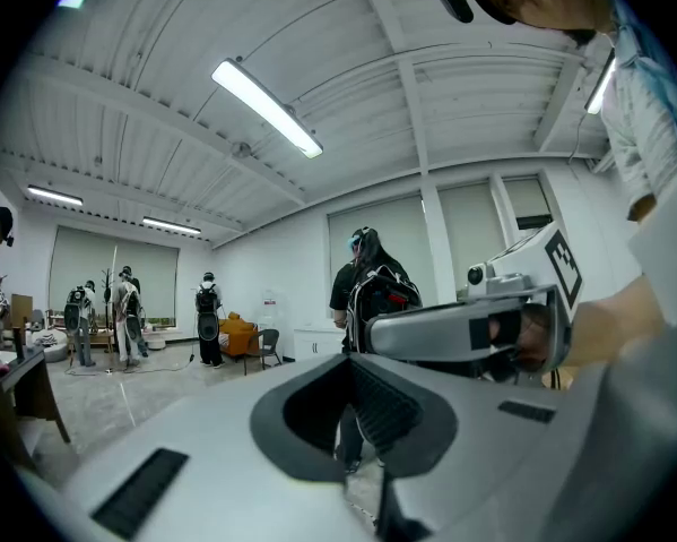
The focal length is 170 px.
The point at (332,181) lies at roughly 248.5 cm from the camera.
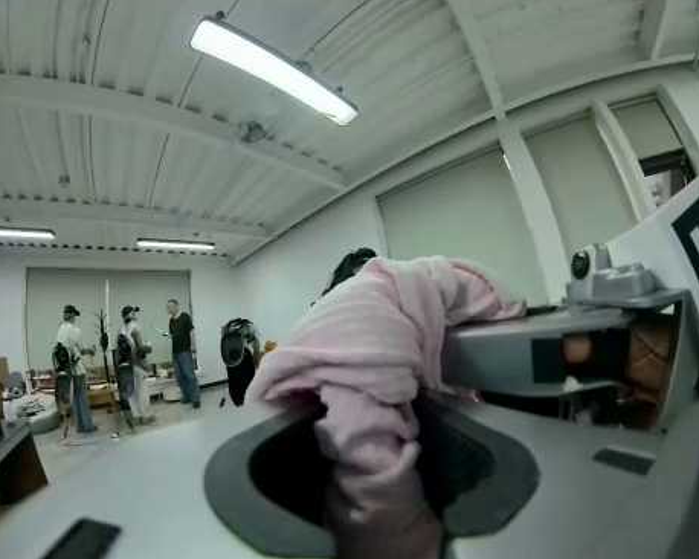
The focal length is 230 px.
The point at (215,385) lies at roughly 418.0 cm from the camera.
